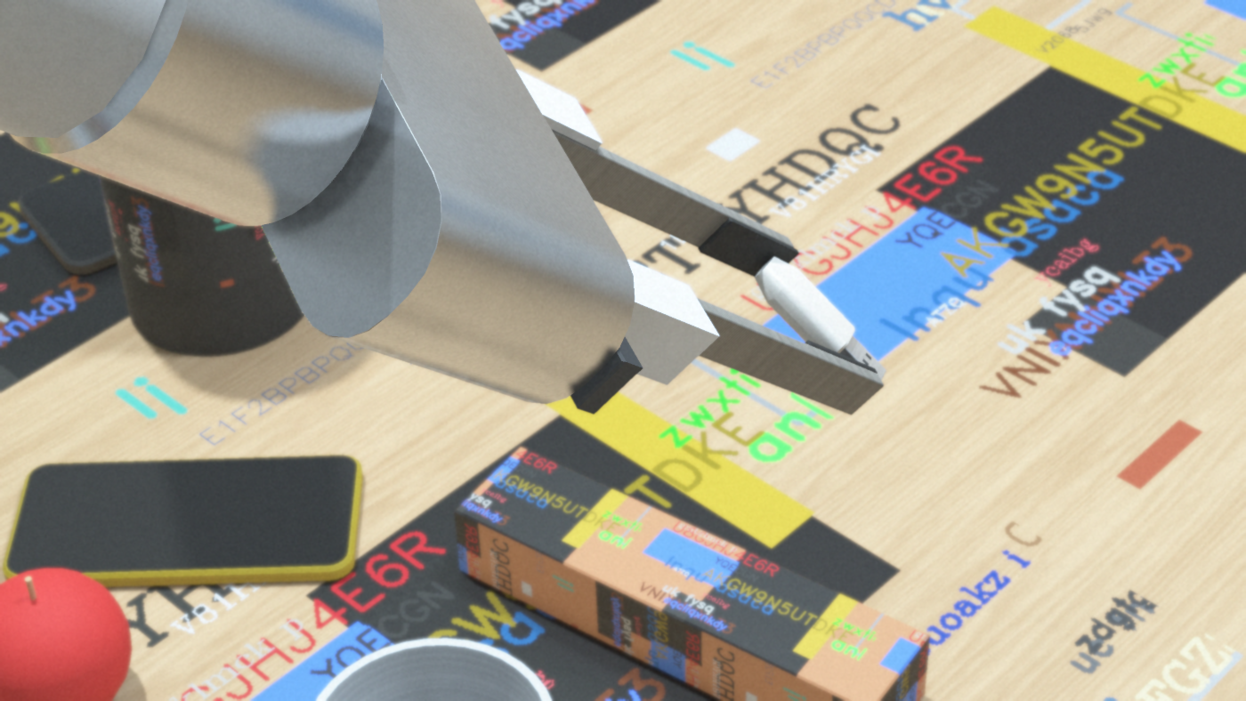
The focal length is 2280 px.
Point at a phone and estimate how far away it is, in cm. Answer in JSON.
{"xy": [190, 519], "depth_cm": 95.9}
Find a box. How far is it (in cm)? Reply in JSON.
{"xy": [679, 592], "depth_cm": 88.3}
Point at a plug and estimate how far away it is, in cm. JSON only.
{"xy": [810, 312], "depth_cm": 52.3}
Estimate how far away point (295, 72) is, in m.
0.37
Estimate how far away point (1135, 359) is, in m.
1.03
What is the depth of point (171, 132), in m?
0.36
